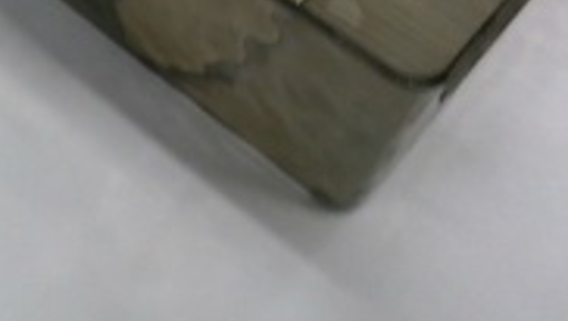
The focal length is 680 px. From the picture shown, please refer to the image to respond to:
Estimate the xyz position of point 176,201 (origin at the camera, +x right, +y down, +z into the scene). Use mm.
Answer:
(-36, 13, 219)

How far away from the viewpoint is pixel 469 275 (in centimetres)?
22.6

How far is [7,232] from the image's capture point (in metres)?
0.204

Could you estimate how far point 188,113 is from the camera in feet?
0.770

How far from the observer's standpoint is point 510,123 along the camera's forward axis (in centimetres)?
25.6

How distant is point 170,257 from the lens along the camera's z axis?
21.0 cm

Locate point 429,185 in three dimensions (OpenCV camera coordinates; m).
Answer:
(0.047, 0.008, 0.238)

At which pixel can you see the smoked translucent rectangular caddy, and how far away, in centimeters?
(273,79), 19.0 centimeters

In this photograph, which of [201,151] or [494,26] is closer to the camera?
[494,26]

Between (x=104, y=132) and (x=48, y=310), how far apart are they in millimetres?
62

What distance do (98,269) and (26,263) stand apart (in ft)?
0.073

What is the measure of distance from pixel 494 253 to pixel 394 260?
3.3 cm

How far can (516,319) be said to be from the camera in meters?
0.222

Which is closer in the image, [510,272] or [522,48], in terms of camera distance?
[510,272]

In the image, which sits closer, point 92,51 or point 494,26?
point 494,26

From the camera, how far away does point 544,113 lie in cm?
26.0

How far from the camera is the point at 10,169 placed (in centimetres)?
21.4

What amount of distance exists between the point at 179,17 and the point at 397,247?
0.330ft
